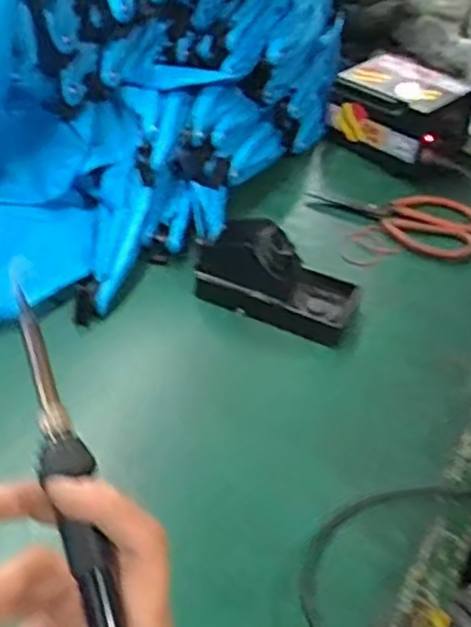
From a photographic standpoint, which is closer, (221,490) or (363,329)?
(221,490)

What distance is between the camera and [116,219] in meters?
0.712

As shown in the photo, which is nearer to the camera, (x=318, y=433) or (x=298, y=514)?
(x=298, y=514)

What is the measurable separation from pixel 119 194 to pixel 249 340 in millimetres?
209

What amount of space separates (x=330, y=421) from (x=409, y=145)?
0.355m

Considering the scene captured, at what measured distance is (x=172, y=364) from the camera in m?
0.630

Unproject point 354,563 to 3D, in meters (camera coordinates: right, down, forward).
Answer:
(0.086, 0.182, 0.501)

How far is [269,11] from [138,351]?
40.6 centimetres

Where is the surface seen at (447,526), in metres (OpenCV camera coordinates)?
(0.161, 0.163, 0.529)

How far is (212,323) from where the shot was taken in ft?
2.220

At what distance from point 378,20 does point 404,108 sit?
0.993ft

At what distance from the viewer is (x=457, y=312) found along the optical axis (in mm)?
692

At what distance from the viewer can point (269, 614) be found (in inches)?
18.62

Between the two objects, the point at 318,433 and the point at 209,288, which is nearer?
the point at 318,433

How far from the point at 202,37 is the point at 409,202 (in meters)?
0.295

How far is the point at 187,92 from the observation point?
74.6cm

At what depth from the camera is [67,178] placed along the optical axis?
28.35 inches

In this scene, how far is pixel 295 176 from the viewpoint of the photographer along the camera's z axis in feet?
2.869

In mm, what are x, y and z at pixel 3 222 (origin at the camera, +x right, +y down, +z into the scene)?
(-239, -93, 696)

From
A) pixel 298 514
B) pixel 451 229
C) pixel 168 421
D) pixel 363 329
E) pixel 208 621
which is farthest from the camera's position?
pixel 451 229

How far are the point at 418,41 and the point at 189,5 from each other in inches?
13.76

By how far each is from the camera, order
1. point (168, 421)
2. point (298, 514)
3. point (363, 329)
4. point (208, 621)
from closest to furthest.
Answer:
point (208, 621) → point (298, 514) → point (168, 421) → point (363, 329)

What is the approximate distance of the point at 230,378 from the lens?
0.627m
